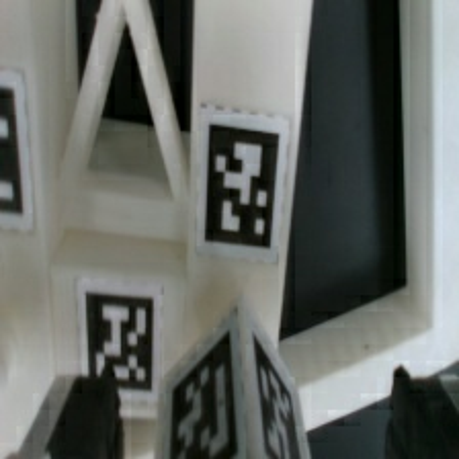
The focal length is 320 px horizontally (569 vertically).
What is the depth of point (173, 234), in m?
0.112
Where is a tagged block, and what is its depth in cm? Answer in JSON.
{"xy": [232, 396], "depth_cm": 8.2}
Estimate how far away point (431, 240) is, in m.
0.186
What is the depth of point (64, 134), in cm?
10.9
